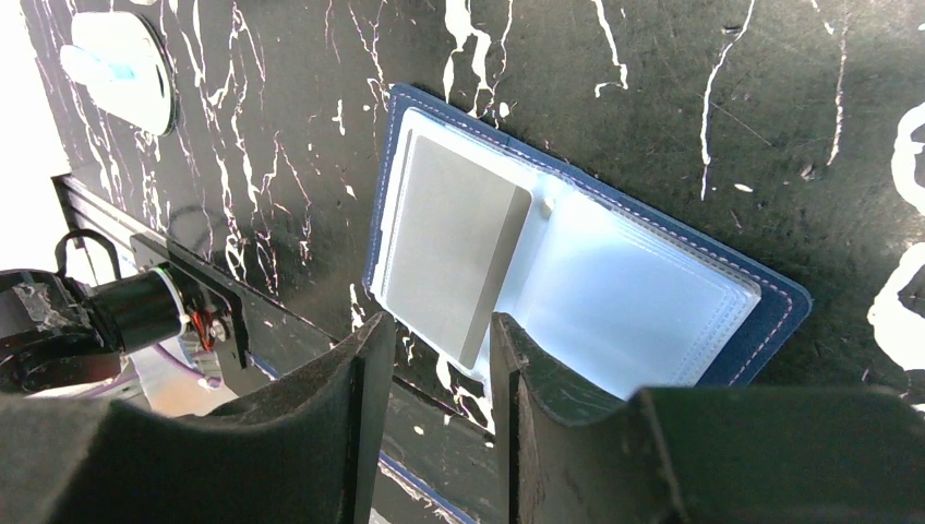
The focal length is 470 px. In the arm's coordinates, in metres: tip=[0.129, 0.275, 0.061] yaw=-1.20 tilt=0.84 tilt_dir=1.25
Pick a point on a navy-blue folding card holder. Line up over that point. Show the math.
Navy-blue folding card holder: pixel (505, 235)
Where the gripper would land: (504, 286)
Gap right in the picture ≈ 0.000 m
Gap up in the picture ≈ 0.019 m
Picture right, in the arm's axes = (cos(yaw), sin(yaw)) = (cos(-1.20), sin(-1.20)) = (0.362, -0.932)
Picture up, in the arm's axes = (-sin(yaw), cos(yaw)) = (0.932, 0.362)
Move = gap right · picture right + gap up · picture up = 0.000 · (0.362, -0.932) + 0.019 · (0.932, 0.362) = (0.018, 0.007) m
Target = tip + move = (0.129, 0.275) + (0.018, 0.007) = (0.147, 0.282) m
Length of the move = √(0.018² + 0.007²) = 0.019 m
Lined up to begin with (within 0.02 m)? 0.019 < 0.02, so yes
